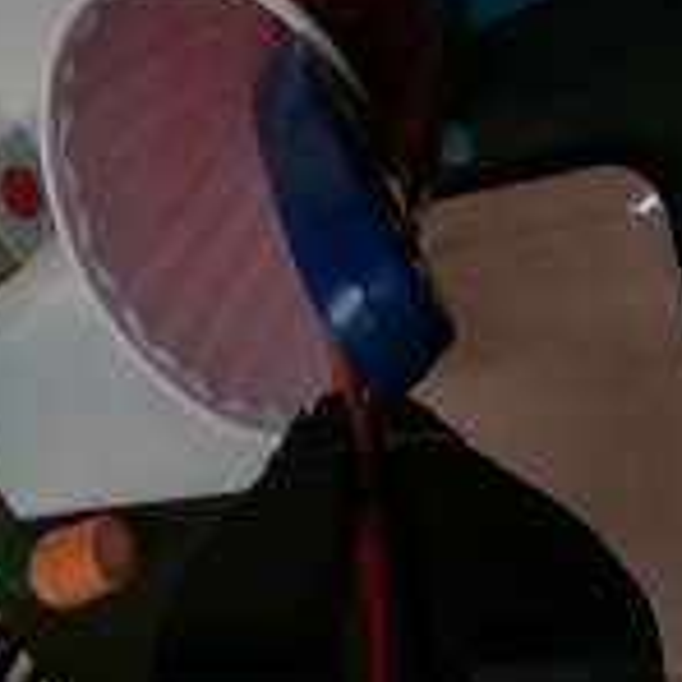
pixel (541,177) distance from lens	25.8 centimeters.
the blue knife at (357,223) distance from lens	11.1 centimeters.
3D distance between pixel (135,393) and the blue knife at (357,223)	30.9 centimeters.
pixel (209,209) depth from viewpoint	22.5 centimeters.
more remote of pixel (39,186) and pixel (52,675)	Pixel (52,675).
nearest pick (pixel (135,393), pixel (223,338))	Pixel (223,338).
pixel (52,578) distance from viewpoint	45.7 centimeters.
